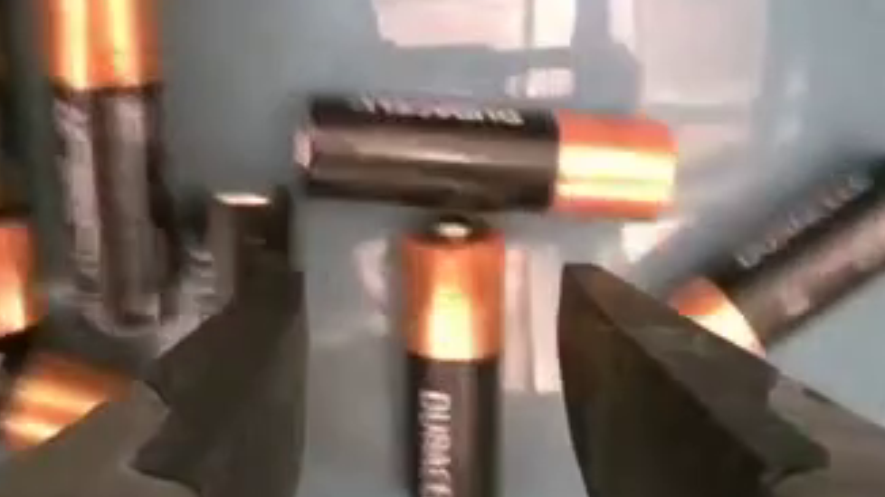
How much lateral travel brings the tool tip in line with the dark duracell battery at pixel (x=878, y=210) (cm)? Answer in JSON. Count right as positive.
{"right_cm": 6.6}
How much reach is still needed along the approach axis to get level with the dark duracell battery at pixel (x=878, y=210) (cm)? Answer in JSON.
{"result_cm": 1.8}
